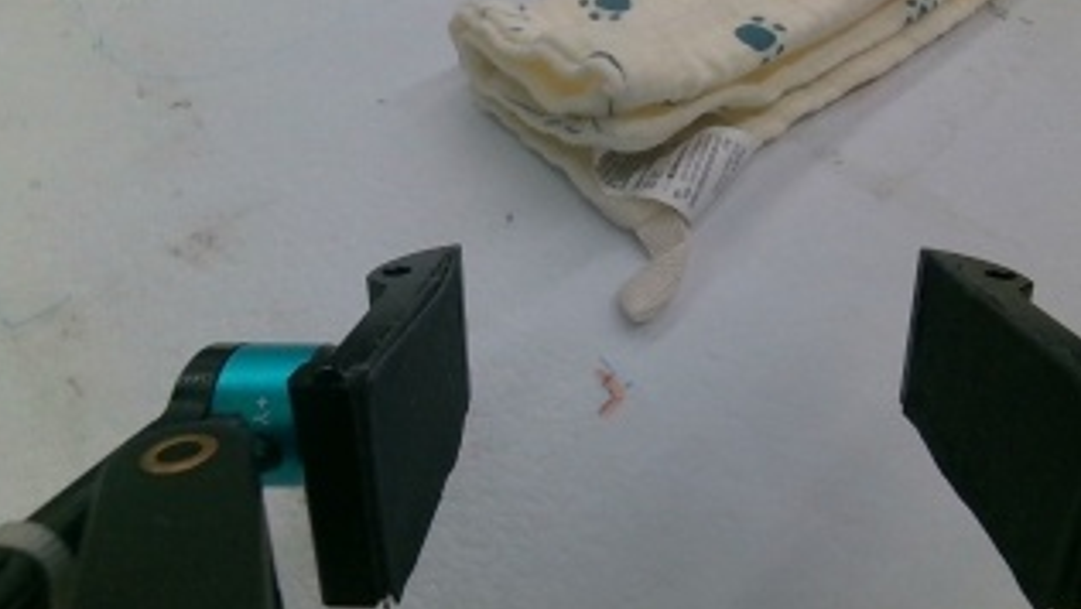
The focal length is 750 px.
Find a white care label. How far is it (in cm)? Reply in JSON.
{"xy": [679, 176], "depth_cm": 18.3}
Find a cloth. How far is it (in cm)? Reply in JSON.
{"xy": [668, 59], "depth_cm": 17.6}
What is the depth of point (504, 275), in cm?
17.7
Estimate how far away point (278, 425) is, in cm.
7.6
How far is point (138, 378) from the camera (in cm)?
15.9
